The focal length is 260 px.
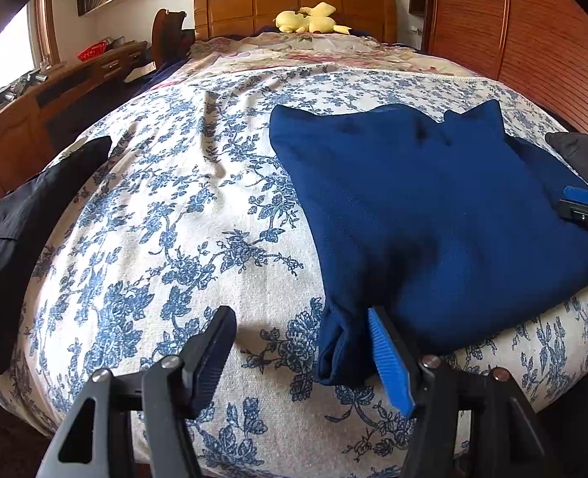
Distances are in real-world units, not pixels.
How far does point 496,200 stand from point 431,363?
0.571 ft

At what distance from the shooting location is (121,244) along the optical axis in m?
0.17

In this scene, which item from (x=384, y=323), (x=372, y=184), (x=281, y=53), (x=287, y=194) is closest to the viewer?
(x=384, y=323)

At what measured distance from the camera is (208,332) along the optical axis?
0.292 feet

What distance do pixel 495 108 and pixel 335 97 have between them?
0.30m

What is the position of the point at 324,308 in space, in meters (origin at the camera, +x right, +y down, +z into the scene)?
(0.015, 0.033, 0.120)

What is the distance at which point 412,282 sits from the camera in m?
0.12

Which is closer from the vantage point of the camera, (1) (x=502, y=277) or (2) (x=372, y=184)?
(1) (x=502, y=277)

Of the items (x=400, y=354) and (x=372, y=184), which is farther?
(x=372, y=184)

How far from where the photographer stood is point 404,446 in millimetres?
84

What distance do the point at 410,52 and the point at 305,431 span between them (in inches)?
65.18

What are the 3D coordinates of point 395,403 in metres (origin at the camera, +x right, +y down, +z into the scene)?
(0.033, 0.055, 0.067)

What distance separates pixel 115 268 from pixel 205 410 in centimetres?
12.4

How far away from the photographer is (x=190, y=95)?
0.47m

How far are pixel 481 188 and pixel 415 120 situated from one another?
6.25 inches

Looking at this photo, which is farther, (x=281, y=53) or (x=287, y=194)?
(x=281, y=53)

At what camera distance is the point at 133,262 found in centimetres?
15.8

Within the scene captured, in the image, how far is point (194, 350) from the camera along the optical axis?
0.08 meters

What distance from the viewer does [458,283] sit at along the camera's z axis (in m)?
0.12

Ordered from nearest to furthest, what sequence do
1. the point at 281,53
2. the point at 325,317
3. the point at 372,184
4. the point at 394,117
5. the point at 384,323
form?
1. the point at 384,323
2. the point at 325,317
3. the point at 372,184
4. the point at 394,117
5. the point at 281,53

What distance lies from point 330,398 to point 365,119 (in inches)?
11.93

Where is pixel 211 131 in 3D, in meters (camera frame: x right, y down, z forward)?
(-0.119, -0.156, 0.333)

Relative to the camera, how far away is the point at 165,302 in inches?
5.19
